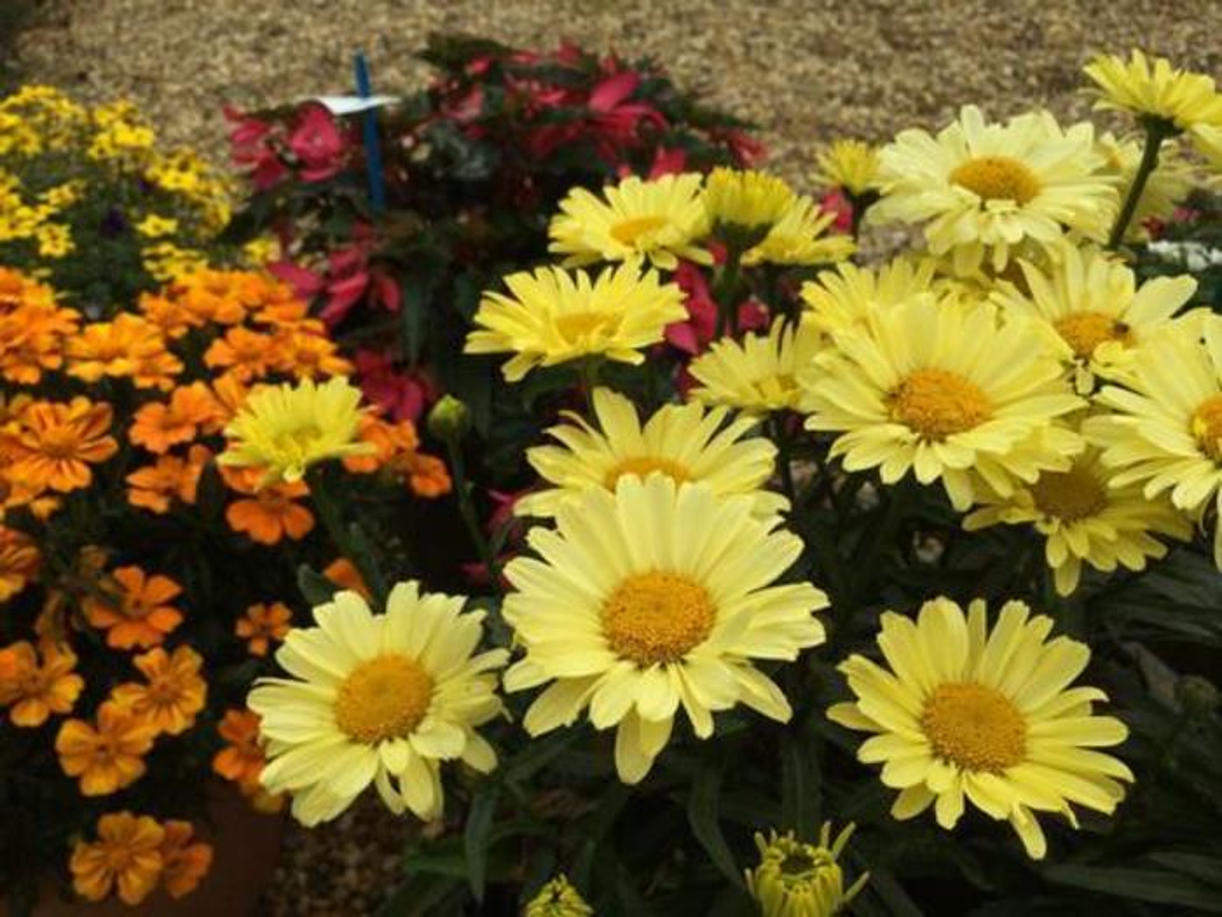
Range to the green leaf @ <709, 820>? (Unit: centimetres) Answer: 67.3 centimetres
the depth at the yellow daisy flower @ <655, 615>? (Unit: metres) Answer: 0.622 metres
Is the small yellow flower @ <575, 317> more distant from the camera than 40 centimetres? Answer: yep
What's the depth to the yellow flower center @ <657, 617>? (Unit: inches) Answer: 24.5 inches
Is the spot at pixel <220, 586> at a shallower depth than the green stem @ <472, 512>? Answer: nope
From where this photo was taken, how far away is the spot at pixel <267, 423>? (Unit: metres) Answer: 0.720 metres
